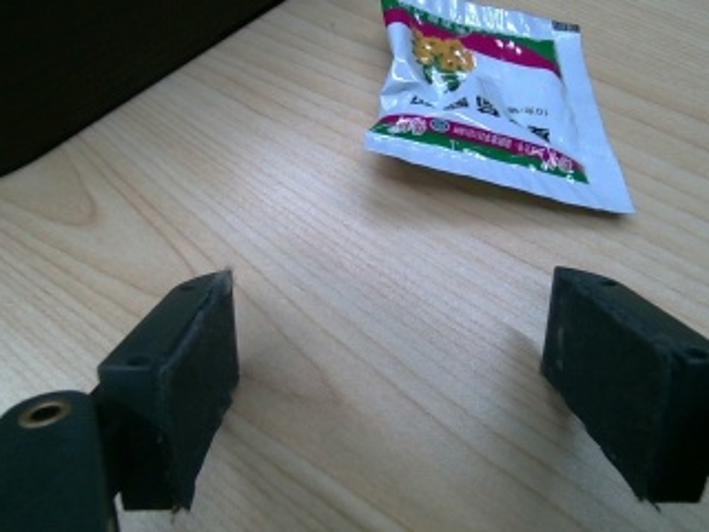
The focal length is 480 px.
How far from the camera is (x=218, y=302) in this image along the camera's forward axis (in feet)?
0.27

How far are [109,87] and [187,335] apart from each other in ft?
0.34

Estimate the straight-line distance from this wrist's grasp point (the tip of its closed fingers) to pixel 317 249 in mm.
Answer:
23

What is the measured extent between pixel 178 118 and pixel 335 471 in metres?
0.11

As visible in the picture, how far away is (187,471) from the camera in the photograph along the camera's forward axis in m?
0.07

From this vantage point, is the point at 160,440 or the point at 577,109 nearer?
the point at 160,440

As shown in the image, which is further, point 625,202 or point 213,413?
point 625,202

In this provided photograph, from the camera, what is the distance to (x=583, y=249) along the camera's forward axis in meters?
0.12

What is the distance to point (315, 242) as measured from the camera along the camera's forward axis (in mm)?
122

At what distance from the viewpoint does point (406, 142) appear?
0.393ft

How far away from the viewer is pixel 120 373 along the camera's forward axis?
0.06 metres

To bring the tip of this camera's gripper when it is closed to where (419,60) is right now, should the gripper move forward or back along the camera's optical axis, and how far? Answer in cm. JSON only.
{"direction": "forward", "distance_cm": 3.2}

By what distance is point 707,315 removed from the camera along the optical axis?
0.374 ft

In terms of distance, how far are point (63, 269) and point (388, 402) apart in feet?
0.28

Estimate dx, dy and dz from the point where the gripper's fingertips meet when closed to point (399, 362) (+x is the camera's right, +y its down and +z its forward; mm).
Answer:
(2, 13, -6)

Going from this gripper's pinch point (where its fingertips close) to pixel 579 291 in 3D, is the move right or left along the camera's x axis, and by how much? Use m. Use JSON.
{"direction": "right", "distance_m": 0.030}

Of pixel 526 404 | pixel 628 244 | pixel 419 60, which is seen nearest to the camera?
pixel 526 404

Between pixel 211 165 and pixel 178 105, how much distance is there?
0.03 m

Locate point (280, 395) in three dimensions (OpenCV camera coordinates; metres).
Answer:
(-0.016, 0.028, 0.103)

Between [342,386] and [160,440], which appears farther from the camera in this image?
[342,386]

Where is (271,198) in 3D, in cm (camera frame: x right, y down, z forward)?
(-2.2, -1.8, 12.9)

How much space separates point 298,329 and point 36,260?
0.224ft

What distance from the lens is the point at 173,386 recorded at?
0.06m

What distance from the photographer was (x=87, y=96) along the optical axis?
0.441 ft

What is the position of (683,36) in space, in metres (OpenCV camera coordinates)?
(0.114, -0.079, 0.166)

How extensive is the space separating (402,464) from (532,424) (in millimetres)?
29

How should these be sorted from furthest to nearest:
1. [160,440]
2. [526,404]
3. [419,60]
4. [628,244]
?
[419,60]
[628,244]
[526,404]
[160,440]
